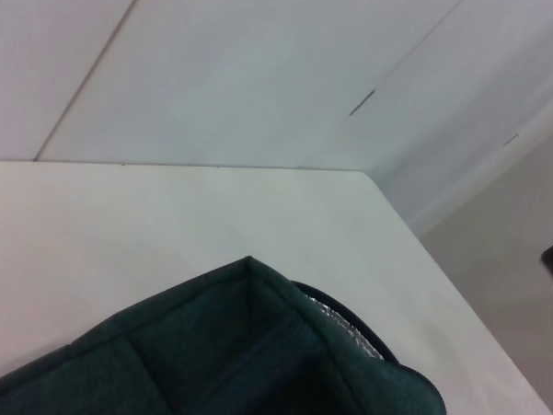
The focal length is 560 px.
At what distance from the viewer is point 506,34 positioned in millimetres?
719

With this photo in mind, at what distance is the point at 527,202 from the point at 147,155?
3.770 ft

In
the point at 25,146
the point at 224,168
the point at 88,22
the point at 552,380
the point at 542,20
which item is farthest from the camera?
the point at 552,380

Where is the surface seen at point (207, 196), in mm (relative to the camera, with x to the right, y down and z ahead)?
(-69, -11, 562)

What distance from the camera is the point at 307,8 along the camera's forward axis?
1.502 feet

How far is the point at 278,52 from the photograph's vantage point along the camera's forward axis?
0.487m

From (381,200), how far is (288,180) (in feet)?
0.739

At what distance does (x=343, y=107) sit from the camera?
64.7 centimetres

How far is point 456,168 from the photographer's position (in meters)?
1.167

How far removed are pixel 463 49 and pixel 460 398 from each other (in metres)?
0.410

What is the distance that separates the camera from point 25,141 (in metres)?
0.412

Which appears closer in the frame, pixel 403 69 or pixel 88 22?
pixel 88 22

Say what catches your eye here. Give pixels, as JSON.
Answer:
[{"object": "bag", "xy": [249, 358]}]

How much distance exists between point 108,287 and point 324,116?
1.110 ft

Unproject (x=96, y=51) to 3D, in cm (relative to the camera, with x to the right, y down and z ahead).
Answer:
(-12.0, -10.4, 37.5)

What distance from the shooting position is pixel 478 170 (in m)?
1.264

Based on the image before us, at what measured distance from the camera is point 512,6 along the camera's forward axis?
0.658 metres

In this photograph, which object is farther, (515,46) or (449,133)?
(449,133)
